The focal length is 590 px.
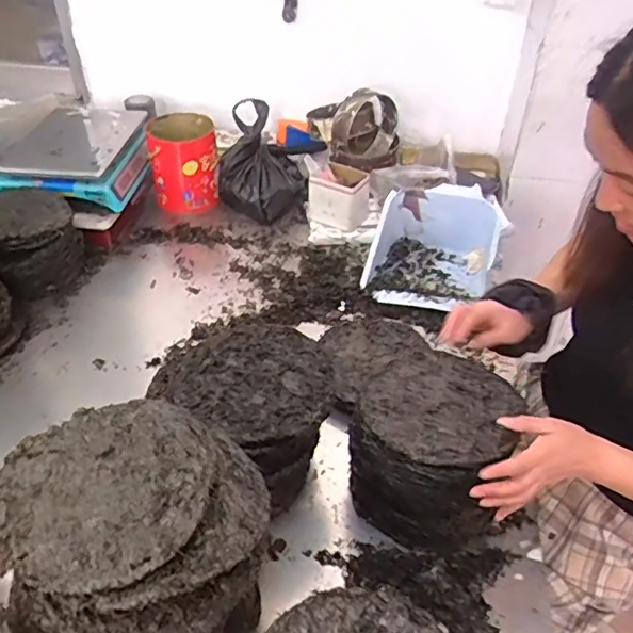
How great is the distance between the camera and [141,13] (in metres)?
1.603

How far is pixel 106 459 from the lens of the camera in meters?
0.564

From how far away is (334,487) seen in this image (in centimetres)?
86.7

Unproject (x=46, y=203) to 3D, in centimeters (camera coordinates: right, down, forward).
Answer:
(-55.3, -23.2, 121.1)

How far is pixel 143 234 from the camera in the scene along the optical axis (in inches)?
54.22

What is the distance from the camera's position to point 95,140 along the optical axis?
182.7cm

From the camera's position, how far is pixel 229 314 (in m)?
1.171

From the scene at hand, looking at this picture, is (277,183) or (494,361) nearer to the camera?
(494,361)

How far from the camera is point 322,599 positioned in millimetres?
514

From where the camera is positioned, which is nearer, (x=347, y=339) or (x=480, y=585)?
(x=480, y=585)

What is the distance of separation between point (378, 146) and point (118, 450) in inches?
47.72

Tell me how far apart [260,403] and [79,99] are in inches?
56.89

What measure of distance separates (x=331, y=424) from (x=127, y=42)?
131.1 cm

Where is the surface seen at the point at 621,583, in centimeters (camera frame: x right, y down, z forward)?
(43.7, 38.2, 84.8)

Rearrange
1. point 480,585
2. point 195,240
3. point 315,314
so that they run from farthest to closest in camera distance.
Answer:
1. point 195,240
2. point 315,314
3. point 480,585

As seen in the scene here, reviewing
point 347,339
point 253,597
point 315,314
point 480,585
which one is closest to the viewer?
point 253,597

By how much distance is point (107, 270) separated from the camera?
1.273m

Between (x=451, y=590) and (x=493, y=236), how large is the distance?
2.611 feet

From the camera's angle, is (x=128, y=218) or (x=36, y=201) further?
(x=128, y=218)

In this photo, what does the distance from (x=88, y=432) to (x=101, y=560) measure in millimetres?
145

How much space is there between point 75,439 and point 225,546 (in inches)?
7.56

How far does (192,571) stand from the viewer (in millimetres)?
482

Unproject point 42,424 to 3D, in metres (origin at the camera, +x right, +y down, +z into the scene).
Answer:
(-0.439, 0.173, 0.948)
